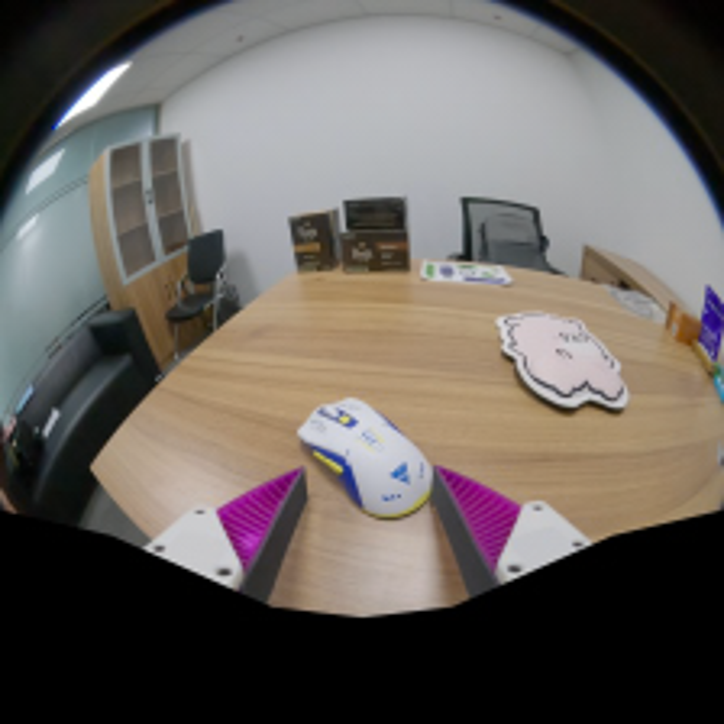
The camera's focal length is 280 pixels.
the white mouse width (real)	2 inches
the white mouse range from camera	7 inches
